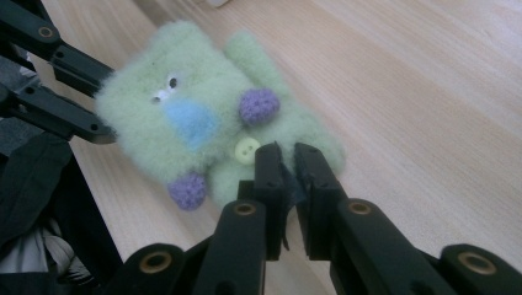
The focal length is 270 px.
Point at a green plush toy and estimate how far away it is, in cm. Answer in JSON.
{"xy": [196, 105], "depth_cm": 9.1}
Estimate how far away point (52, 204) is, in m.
0.258
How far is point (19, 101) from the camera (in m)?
0.116
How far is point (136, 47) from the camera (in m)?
0.202
